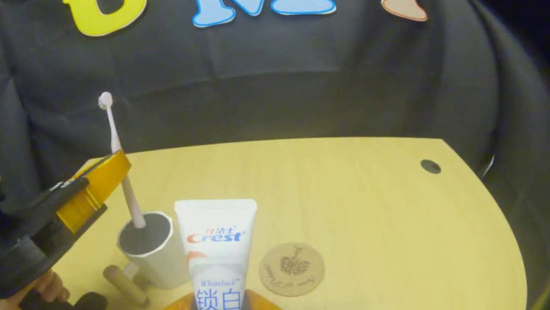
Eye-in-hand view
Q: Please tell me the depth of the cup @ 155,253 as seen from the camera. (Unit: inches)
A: 7.5 in.
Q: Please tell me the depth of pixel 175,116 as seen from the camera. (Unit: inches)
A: 24.4 in.
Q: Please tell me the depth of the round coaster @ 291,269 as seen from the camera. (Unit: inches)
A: 10.0 in.
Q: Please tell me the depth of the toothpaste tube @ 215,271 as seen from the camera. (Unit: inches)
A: 4.1 in.
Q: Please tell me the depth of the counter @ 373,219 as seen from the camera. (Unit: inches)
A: 13.0 in.
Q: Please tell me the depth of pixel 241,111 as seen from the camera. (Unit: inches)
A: 24.4 in.
